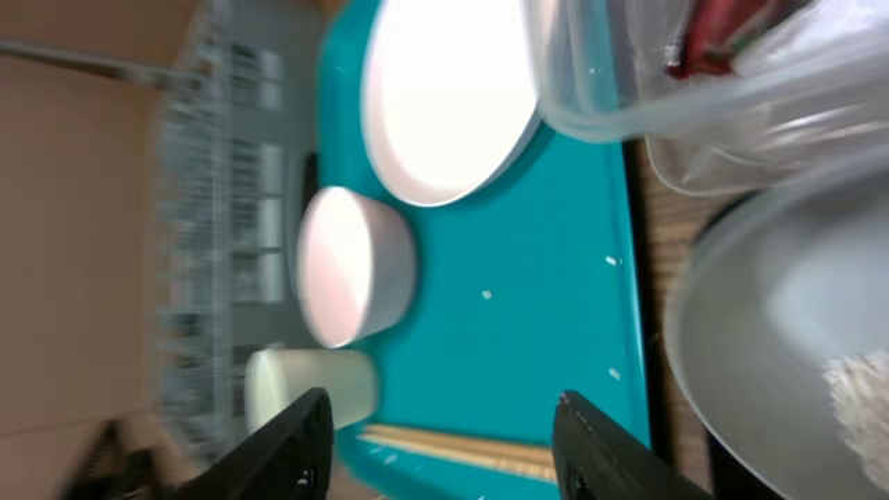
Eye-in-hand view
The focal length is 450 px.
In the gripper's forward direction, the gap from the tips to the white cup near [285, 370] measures 187 millimetres.
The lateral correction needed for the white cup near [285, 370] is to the left.
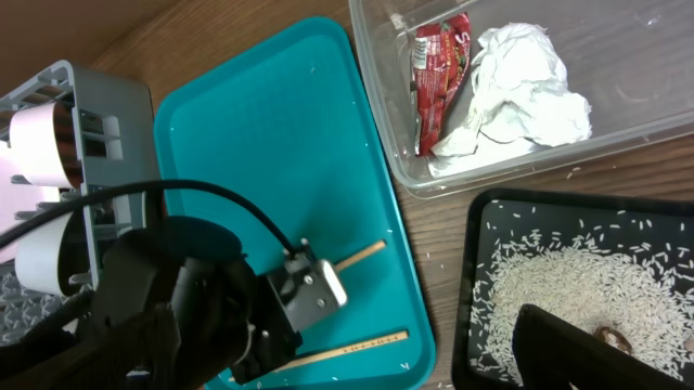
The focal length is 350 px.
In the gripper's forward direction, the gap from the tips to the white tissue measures 228 millimetres.
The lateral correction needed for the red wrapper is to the right.
